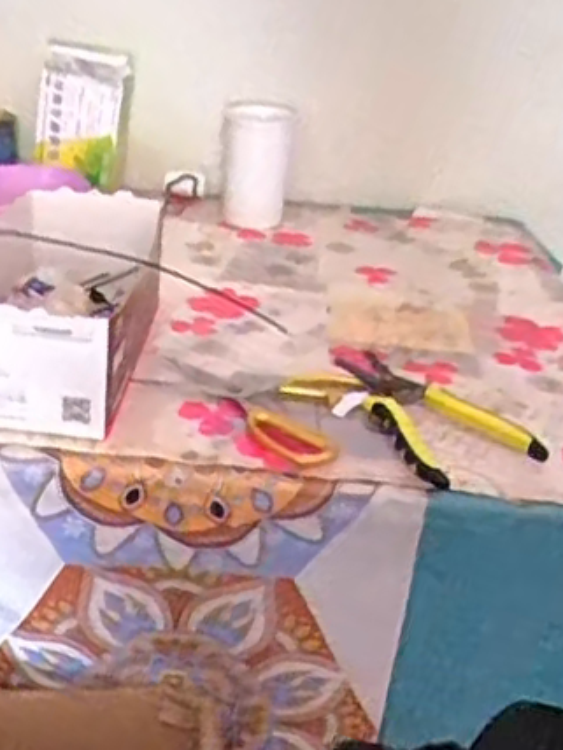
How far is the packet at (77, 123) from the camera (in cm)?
115.2
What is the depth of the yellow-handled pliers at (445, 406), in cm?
75.8
